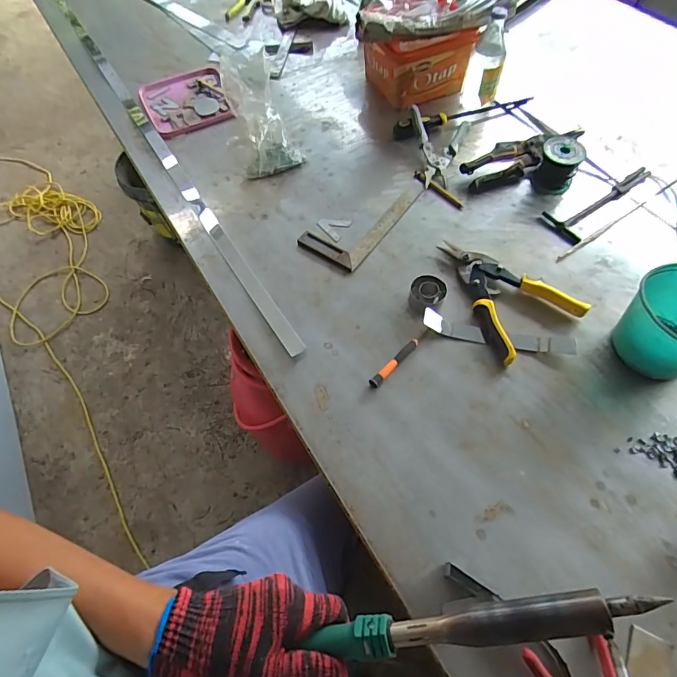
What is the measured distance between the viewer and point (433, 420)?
583mm

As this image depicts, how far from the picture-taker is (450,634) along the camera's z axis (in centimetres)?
29.4

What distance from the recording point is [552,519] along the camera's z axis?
519 millimetres

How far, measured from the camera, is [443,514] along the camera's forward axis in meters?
0.53

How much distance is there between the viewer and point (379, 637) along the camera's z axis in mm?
303

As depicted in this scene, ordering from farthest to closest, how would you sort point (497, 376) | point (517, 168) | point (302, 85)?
point (302, 85), point (517, 168), point (497, 376)

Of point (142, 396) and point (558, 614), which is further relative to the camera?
point (142, 396)

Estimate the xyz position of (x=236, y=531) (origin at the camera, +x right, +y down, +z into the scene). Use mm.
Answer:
(-127, 240, 541)

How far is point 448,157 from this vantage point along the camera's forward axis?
2.719 feet

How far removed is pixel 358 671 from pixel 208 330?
1081 millimetres

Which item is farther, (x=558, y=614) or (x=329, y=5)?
(x=329, y=5)

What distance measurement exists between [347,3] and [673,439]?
124.8 centimetres

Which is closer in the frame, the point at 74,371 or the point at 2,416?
the point at 2,416

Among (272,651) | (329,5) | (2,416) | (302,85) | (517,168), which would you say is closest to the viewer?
(272,651)

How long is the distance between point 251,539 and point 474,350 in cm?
39.1

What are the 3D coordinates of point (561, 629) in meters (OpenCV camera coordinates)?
(0.139, 0.181, 0.272)

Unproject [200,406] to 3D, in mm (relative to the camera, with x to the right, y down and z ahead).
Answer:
(-445, 220, 1409)

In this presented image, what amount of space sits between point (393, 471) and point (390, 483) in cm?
1.5

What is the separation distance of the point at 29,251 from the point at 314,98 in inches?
56.90

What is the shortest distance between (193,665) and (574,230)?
78.4 cm

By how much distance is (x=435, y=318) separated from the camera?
25.40 inches

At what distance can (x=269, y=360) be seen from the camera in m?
0.65

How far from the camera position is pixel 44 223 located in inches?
70.52
